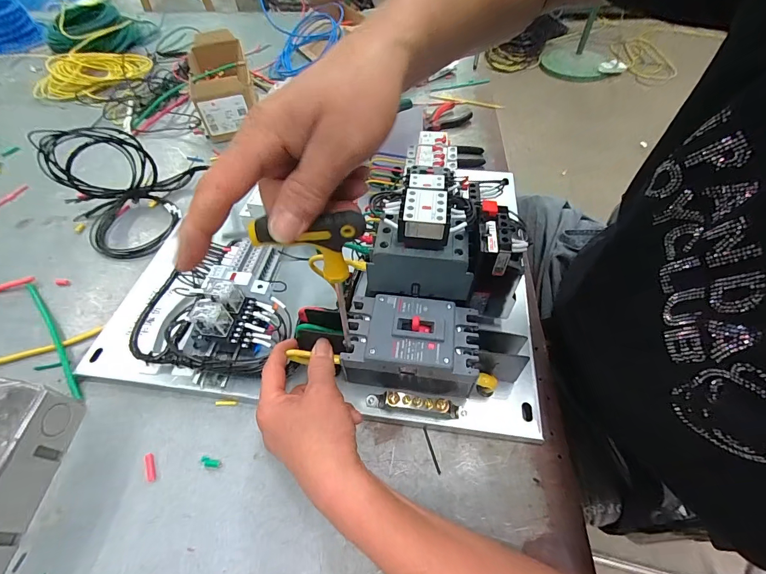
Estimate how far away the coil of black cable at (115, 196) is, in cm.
53.5
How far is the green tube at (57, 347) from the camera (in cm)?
44.6
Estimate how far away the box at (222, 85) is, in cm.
73.5
